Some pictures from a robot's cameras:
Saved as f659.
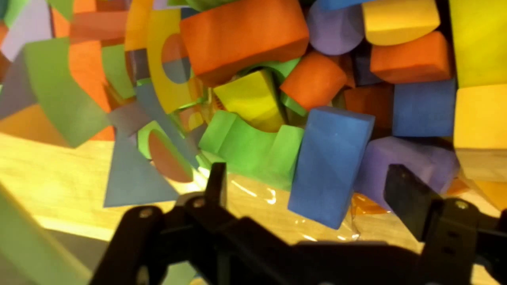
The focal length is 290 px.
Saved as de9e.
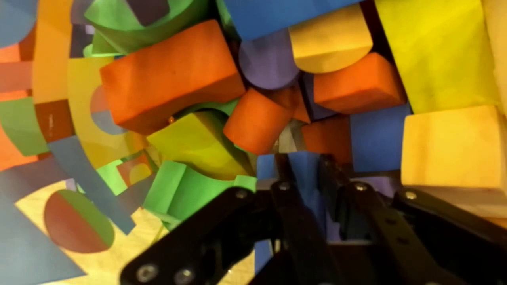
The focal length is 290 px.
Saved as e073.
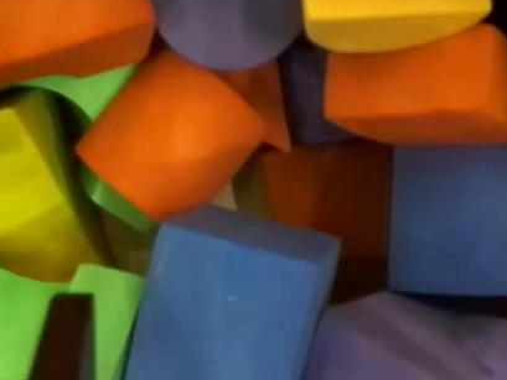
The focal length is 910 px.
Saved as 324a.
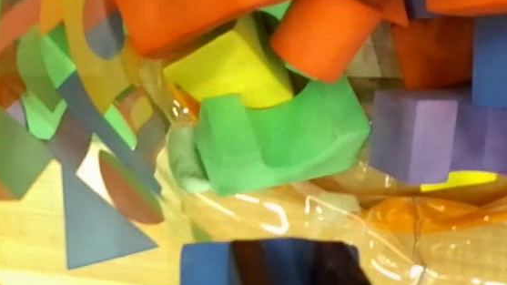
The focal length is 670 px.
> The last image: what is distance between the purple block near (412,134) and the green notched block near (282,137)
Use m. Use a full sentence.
A string stretched from the purple block near (412,134) to the green notched block near (282,137) would measure 0.059 m.
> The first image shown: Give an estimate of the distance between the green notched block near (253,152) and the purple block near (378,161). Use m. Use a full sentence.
As the crow flies, the green notched block near (253,152) to the purple block near (378,161) is 0.089 m.
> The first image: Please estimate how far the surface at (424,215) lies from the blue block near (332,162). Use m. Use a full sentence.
The Euclidean distance from the surface at (424,215) to the blue block near (332,162) measures 0.069 m.
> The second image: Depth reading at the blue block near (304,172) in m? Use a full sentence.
The distance between the camera and the blue block near (304,172) comes out to 0.153 m.
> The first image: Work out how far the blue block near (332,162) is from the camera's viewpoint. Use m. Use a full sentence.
The camera is separated from the blue block near (332,162) by 0.188 m.
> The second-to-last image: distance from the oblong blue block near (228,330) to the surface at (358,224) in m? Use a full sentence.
The distance separating the oblong blue block near (228,330) and the surface at (358,224) is roughly 0.074 m.
